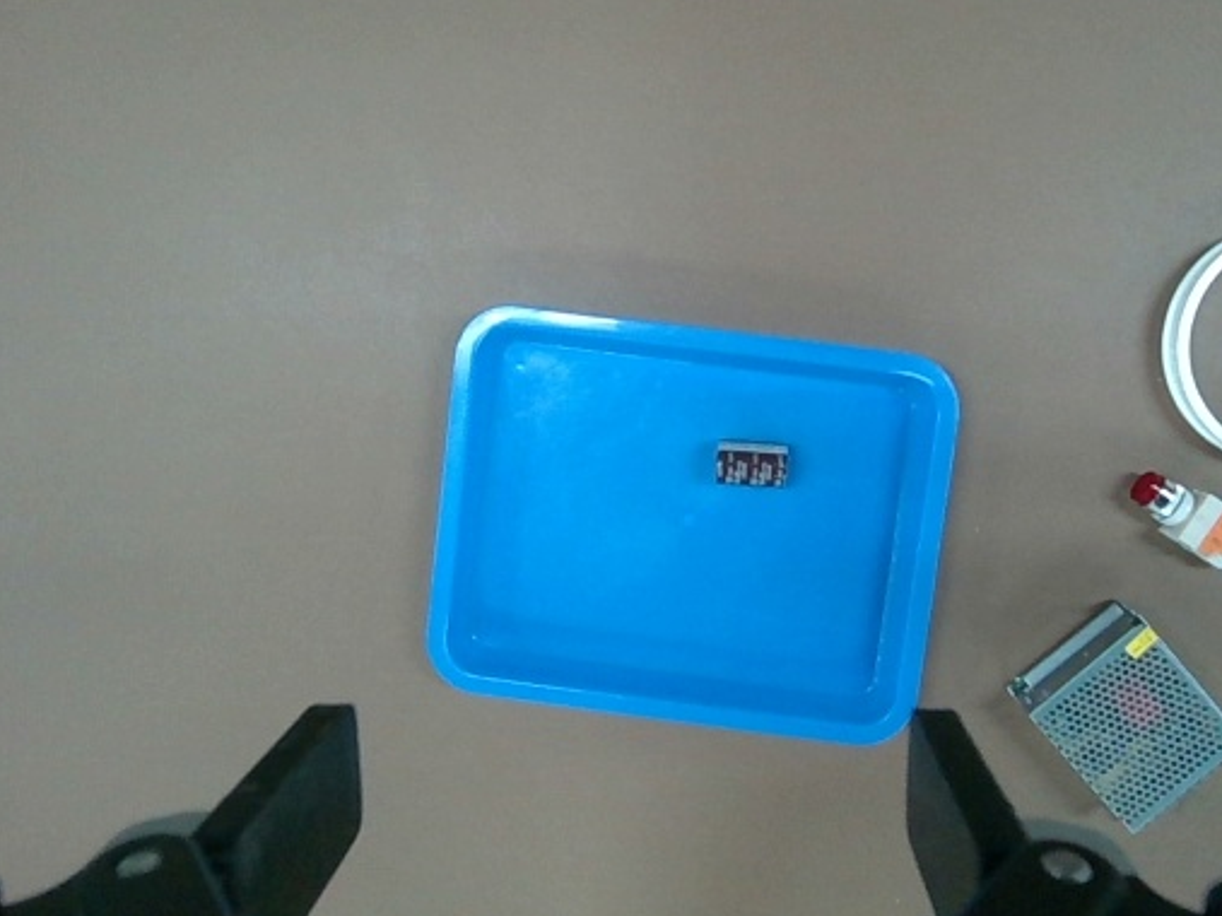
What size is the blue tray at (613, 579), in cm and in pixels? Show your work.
Real span ≈ 33.4 cm
Opposite edges: (441, 494), (936, 555)
Apparent span = √((936 − 441)² + (555 − 494)²) = 499 px
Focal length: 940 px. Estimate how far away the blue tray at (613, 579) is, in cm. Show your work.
Depth = focal length × real span / apparent span = 940 × 33.4 / 499 = 62.9 cm
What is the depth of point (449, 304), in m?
0.649
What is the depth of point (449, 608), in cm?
63.4
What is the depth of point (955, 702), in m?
0.656
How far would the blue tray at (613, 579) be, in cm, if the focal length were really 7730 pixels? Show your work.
Depth = focal length × real span / apparent span = 7730 × 33.4 / 499 = 517.4 cm
